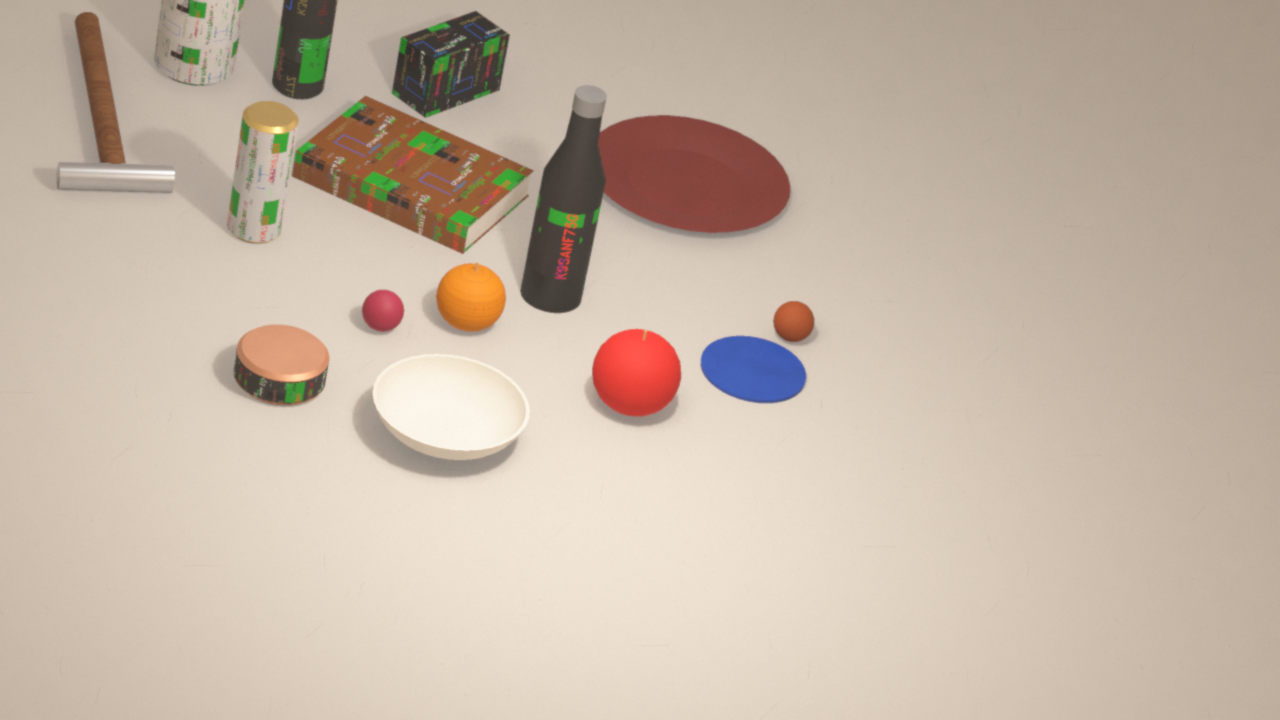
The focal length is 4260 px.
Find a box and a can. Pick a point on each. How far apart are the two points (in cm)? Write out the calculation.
Box: at (450, 64), depth ≈ 429.0 cm
Can: at (281, 364), depth ≈ 387.1 cm
Difference across the image ≈ 33.0 cm
Depth difference = 429.0 − 387.1 = 41.9 cm
Total distance = √(difference across the image² + depth difference²) = √(33.0² + 41.9²) = 53.3 cm
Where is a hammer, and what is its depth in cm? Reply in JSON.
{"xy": [106, 130], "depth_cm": 414.6}
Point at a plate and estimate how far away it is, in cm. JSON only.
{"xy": [691, 174], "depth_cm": 430.4}
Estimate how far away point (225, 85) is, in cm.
429.4
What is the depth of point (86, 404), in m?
3.830
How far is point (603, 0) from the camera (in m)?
4.558
